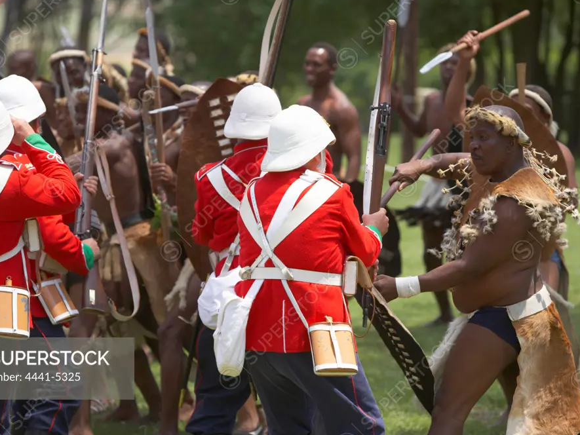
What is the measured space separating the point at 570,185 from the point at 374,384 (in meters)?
2.96

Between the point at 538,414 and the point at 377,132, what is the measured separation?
1.49 m

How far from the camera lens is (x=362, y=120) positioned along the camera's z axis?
73142mm

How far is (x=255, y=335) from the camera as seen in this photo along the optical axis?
819 centimetres

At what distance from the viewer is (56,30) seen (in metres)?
64.1

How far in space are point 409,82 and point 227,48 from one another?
2778 cm

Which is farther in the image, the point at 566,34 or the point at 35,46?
the point at 35,46

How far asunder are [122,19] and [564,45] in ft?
89.6

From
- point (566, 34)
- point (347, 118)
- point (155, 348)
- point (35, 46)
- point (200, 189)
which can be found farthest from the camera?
point (35, 46)

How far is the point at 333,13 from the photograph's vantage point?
47.0 m

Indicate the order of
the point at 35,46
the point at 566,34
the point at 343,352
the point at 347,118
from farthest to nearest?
the point at 35,46, the point at 566,34, the point at 347,118, the point at 343,352

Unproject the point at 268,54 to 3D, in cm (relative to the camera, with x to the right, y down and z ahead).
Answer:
(-12, -91, 1122)

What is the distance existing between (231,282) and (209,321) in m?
0.41

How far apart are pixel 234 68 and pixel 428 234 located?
35228mm

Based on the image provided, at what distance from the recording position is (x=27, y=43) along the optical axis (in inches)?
2594

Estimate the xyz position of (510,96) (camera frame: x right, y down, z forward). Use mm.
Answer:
(1400, -766, 12751)

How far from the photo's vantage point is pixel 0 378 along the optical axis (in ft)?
31.1

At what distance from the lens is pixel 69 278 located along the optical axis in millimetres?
12094

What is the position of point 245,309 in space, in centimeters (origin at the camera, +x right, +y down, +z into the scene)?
(-18, 37, 811)

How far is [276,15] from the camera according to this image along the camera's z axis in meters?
11.4

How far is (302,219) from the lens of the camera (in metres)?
8.00

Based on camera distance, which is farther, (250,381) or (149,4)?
(149,4)

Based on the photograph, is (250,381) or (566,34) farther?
(566,34)
